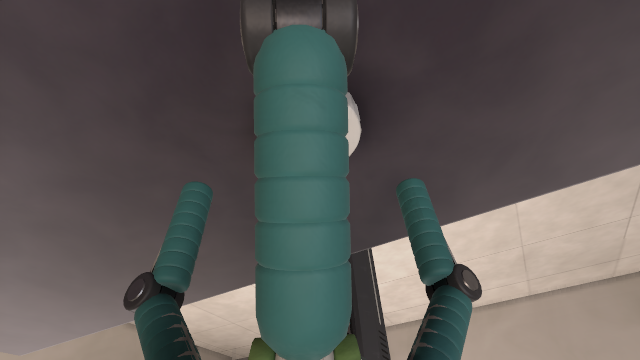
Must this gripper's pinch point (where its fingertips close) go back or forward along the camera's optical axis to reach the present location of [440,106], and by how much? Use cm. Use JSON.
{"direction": "forward", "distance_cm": 3.9}

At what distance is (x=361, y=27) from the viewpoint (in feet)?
0.456

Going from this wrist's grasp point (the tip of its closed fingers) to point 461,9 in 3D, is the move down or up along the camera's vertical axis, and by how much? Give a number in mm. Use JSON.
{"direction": "up", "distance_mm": 56}

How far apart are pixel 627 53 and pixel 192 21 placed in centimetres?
20.1

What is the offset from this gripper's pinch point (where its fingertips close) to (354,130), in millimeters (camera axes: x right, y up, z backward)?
(24, 9, -31)

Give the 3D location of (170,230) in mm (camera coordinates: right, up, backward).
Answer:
(-60, -20, -128)

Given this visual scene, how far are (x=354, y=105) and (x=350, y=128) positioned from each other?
0.012m

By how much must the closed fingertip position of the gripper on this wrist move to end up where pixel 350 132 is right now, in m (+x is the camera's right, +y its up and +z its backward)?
(0.022, 0.008, -0.032)

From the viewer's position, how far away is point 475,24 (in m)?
0.140

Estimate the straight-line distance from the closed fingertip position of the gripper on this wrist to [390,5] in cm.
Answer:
6.6

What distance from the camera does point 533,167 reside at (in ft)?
0.686

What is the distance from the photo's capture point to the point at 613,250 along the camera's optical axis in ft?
6.021

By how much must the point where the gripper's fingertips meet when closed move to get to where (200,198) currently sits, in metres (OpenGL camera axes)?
(-0.046, -0.024, -0.009)

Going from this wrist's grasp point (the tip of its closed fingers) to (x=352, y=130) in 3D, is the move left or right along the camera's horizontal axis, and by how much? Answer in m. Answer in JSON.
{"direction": "right", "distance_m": 0.023}

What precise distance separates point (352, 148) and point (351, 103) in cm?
2.6

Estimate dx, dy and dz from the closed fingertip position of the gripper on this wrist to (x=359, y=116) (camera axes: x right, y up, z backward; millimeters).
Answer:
(26, 16, -31)

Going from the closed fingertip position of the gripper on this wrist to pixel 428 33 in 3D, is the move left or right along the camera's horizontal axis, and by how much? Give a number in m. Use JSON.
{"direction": "right", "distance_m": 0.054}

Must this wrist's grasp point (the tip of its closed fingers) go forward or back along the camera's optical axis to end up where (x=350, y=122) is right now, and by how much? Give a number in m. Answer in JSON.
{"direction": "forward", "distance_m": 0.027}

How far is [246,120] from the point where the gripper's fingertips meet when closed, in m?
0.055

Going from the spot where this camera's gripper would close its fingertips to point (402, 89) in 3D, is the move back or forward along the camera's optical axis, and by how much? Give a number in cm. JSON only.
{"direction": "forward", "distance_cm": 3.1}
